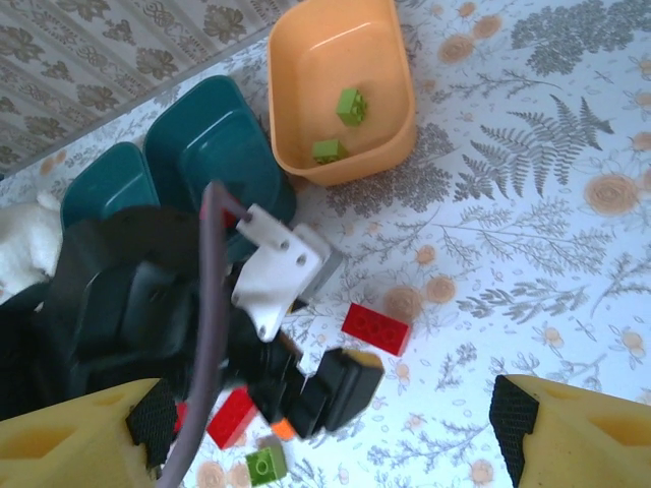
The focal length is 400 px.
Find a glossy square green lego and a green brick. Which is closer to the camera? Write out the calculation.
Glossy square green lego: at (351, 107), depth: about 45.7 cm
Green brick: at (268, 467), depth: about 39.7 cm
Compare the depths: 39.7 < 45.7
Closer to the camera: green brick
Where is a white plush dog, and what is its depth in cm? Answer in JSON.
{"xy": [31, 226], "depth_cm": 59.6}
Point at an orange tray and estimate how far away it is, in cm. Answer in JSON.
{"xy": [331, 46], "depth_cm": 53.2}
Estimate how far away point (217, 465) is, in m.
0.443
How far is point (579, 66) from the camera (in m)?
0.400
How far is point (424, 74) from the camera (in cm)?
47.1
